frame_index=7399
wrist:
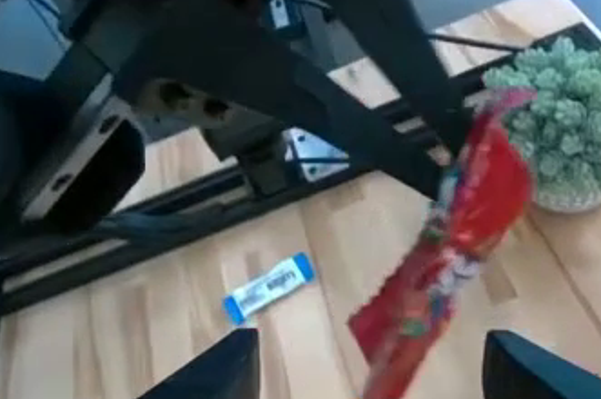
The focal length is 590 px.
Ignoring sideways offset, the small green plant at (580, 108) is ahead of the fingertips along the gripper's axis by 14.8 inches.
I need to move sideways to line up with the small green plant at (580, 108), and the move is 7.2 inches to the right.
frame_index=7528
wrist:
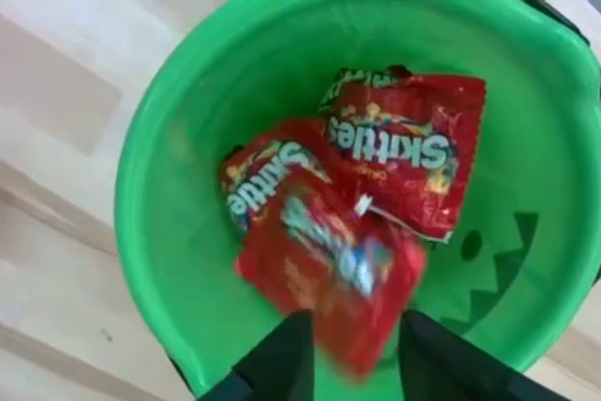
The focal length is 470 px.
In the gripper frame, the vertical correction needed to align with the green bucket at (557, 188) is 0.7 inches up.
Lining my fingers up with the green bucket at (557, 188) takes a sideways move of 3.1 inches to the right.
